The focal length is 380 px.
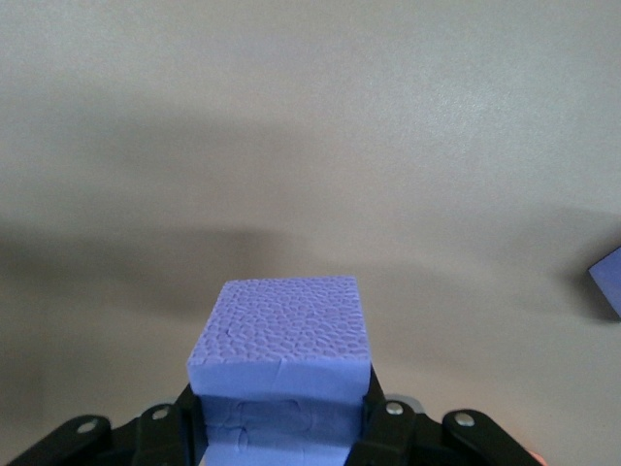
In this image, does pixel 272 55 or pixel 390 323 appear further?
pixel 390 323

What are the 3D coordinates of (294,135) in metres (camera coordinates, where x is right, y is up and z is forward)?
(-0.012, 0.064, 0.242)

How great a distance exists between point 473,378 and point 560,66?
0.757ft

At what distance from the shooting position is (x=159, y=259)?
0.268 meters

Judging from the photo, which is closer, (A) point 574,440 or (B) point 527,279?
(B) point 527,279

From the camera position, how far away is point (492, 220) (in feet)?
0.852

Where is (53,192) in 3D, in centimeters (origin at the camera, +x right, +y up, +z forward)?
(-17.6, 2.8, 25.3)

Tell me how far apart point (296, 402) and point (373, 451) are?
37 millimetres

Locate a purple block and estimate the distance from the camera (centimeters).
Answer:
[282, 354], 11.9 centimeters

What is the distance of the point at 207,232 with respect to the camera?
0.859 ft

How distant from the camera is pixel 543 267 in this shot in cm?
27.0

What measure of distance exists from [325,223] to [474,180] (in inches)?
4.12

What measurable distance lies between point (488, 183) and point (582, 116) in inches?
2.77

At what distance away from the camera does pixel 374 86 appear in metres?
0.234

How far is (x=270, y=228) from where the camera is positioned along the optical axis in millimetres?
261

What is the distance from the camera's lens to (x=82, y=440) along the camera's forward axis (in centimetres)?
9.8

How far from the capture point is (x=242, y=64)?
0.753ft

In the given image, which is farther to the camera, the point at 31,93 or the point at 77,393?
the point at 77,393
